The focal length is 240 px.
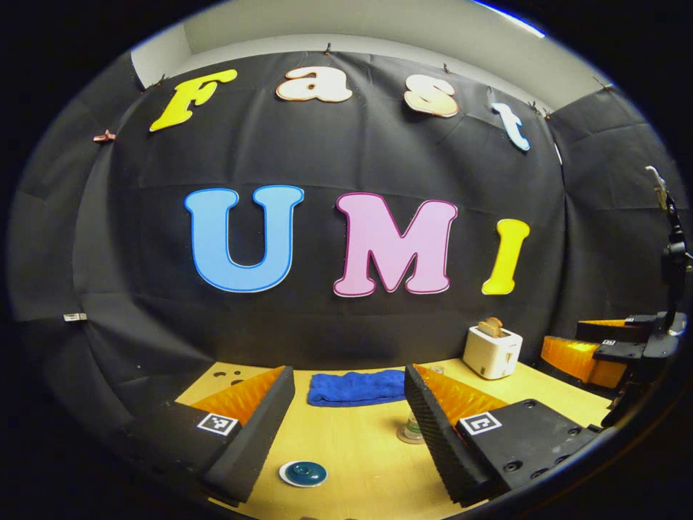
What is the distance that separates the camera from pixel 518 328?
0.69 m

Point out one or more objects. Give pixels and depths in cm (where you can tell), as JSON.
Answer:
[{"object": "coaster", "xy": [406, 438]}, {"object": "folded blue towel", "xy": [354, 388], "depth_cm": 57.8}, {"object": "teacup", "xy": [303, 473]}, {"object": "white toaster", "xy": [492, 350], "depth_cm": 52.6}, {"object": "wooden table", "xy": [357, 440], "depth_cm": 35.8}]

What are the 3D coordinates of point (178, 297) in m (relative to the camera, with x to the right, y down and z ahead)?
(-0.530, 0.129, 0.582)

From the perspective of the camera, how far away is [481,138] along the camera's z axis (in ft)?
1.89

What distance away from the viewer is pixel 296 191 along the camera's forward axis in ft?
1.88

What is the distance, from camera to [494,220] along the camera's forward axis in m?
0.62

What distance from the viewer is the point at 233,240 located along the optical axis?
57.5 cm

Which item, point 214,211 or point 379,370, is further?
point 379,370

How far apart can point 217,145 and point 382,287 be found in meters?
0.69

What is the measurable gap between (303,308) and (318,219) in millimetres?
282

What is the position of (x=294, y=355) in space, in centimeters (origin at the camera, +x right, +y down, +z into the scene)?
(-16.5, 34.7, 66.8)

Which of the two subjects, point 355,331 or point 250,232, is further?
point 355,331

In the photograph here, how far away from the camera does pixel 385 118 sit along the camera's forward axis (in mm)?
578

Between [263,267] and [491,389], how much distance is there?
2.549 ft

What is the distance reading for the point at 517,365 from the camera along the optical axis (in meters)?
0.57

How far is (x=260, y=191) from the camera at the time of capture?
0.56 m

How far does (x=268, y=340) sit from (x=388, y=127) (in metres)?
0.82
